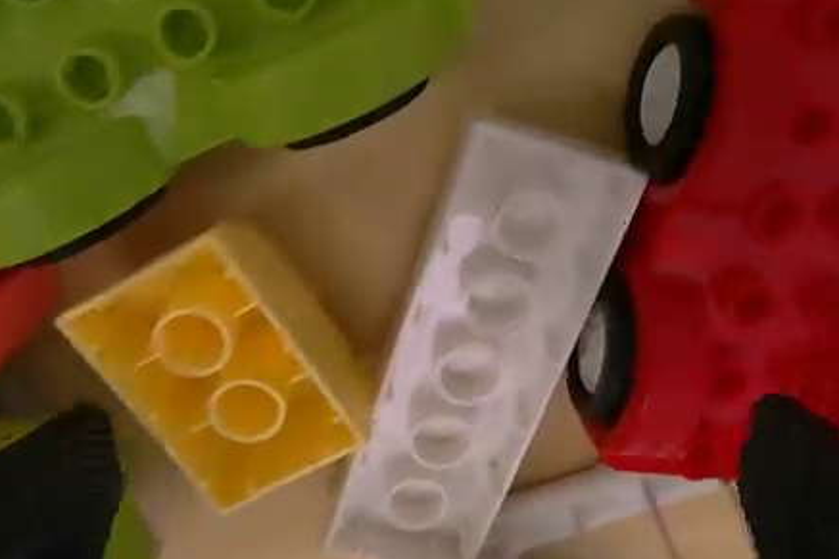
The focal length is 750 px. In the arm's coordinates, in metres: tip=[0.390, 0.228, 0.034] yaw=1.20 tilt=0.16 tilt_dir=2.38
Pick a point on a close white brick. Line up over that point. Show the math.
Close white brick: pixel (482, 344)
Going straight down, the gripper lands at: (415, 285)
Gap right in the picture ≈ 0.012 m
Gap up in the picture ≈ -0.012 m
Picture right, in the arm's axes = (cos(yaw), sin(yaw)) = (cos(1.20), sin(1.20)) = (0.362, 0.932)
Picture up, in the arm's axes = (-sin(yaw), cos(yaw)) = (-0.932, 0.362)
Move = gap right * picture right + gap up * picture up = 0.012 * (0.362, 0.932) + (-0.012) * (-0.932, 0.362) = (0.016, 0.007) m
Goal = tip + move = (0.390, 0.228) + (0.016, 0.007) = (0.406, 0.235) m
Length of the move = sqrt(0.016^2 + 0.007^2) = 0.017 m
Lined up already (within 0.02 m)? 0.017 < 0.02, so yes
